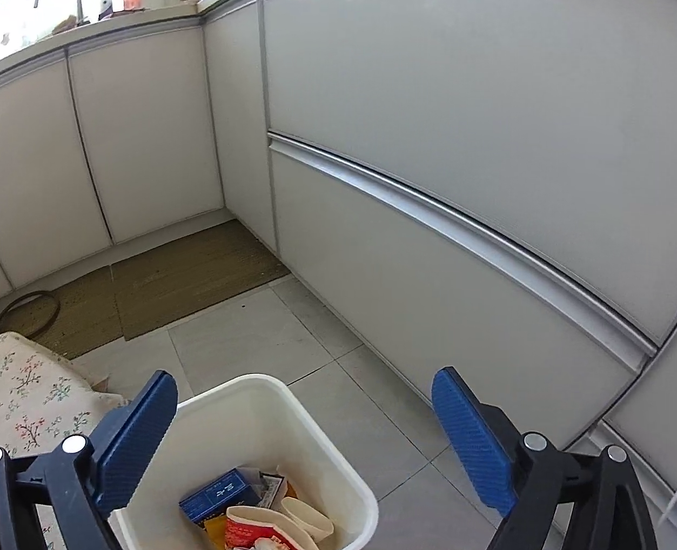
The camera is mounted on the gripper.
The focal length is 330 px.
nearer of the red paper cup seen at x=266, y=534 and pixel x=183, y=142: the red paper cup seen at x=266, y=534
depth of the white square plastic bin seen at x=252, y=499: 405 mm
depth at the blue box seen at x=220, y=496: 375 mm
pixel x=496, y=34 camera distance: 227 mm
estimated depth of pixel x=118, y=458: 59 mm
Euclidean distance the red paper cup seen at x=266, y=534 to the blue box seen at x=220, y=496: 87 mm
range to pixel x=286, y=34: 463 mm
